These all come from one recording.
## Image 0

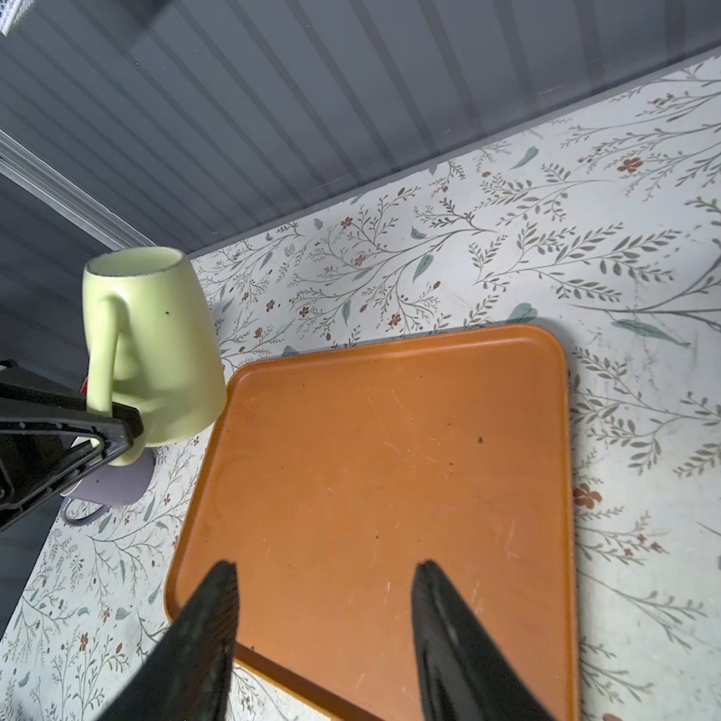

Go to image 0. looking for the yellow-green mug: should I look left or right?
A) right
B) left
B)
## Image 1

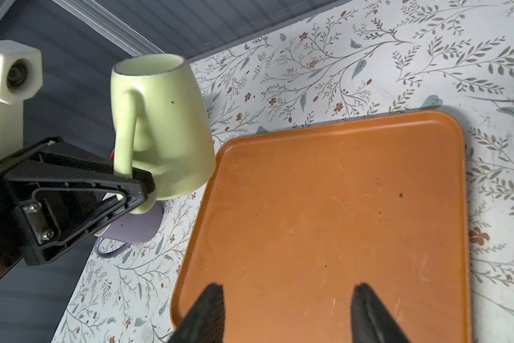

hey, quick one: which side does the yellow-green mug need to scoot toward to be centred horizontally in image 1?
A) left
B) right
B)
